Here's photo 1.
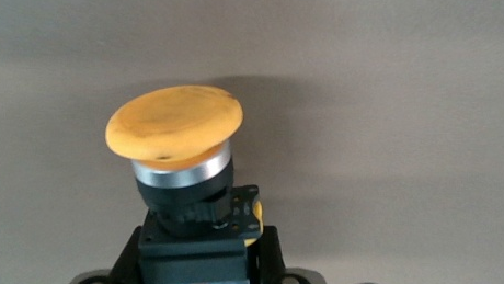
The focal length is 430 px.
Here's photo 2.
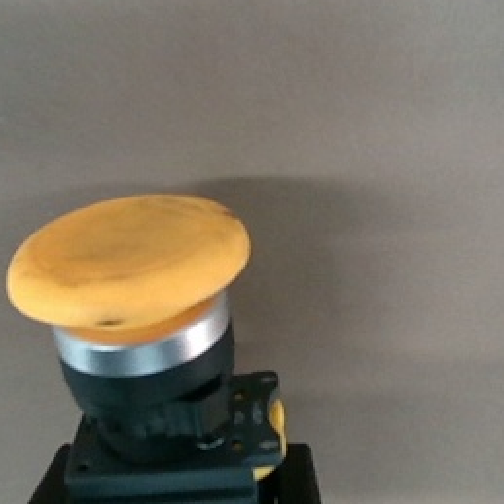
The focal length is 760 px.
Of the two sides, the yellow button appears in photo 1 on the left.
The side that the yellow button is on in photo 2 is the left.
